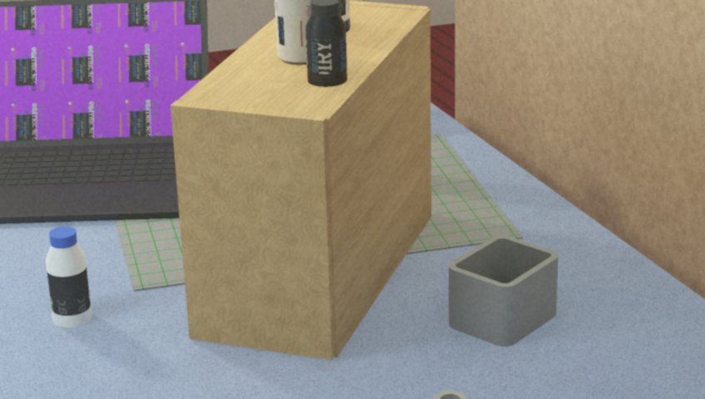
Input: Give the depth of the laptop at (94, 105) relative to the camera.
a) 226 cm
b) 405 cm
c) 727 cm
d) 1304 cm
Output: a
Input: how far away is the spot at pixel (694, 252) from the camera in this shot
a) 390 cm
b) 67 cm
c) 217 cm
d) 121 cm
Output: c
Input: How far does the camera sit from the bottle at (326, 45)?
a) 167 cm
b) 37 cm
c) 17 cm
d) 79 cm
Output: a
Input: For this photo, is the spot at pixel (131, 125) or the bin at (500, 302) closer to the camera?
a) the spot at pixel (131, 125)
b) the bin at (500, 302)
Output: b
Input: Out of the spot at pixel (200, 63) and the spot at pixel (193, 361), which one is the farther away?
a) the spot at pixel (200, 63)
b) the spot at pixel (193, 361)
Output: a
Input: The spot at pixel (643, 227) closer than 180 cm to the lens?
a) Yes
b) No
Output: b
